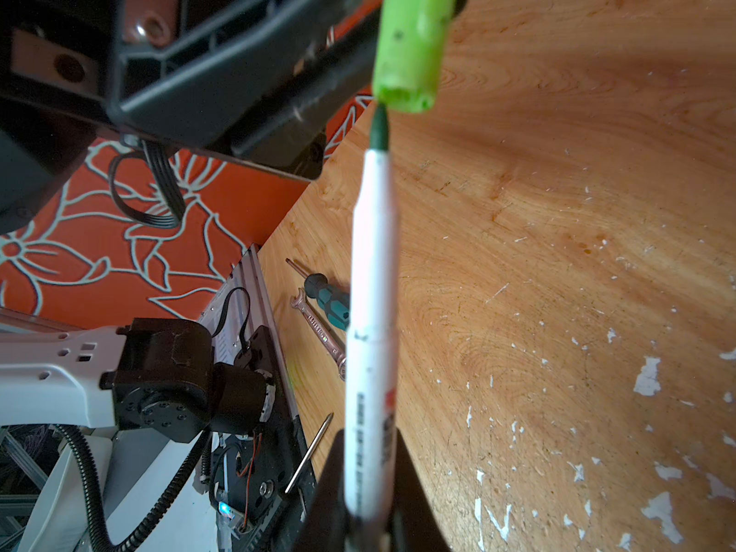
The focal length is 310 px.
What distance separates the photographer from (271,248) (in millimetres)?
528

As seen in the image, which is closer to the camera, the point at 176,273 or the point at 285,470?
the point at 285,470

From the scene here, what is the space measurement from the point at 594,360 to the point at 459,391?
84 millimetres

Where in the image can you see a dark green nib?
[380, 131]

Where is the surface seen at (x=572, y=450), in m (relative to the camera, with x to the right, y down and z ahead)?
(0.111, 0.088, 0.170)

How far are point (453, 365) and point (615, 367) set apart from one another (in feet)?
0.318

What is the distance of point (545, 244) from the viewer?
223 millimetres

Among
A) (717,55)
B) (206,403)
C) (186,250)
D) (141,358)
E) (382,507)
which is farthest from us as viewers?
(186,250)

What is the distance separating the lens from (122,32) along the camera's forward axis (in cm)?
7.0

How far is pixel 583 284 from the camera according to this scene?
0.648 feet

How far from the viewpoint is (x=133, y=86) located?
72 millimetres

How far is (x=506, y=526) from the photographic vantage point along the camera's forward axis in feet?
0.578

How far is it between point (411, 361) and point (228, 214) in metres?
0.442

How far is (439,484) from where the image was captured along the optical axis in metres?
0.208

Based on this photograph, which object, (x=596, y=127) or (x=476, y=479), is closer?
(x=476, y=479)

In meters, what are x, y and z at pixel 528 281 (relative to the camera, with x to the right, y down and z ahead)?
(0.115, 0.003, 0.221)

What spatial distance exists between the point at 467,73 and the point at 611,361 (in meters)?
0.332

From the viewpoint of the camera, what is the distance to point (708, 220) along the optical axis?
0.556 feet
